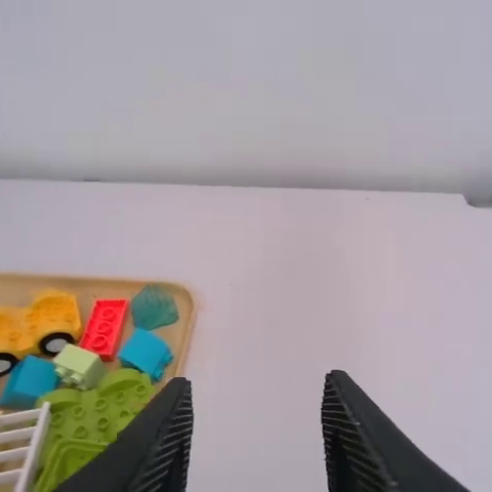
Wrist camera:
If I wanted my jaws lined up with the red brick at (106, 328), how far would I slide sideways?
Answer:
I need to move sideways to line up with the red brick at (106, 328), and the move is 141 millimeters left.
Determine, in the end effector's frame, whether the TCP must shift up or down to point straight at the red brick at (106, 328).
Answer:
For pointing at the red brick at (106, 328), the required vertical shift in the gripper's frame is down.
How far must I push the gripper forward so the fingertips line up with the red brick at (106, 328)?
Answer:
Only counting the approach direction, the red brick at (106, 328) is forward of the fingertip plane by 232 millimeters.
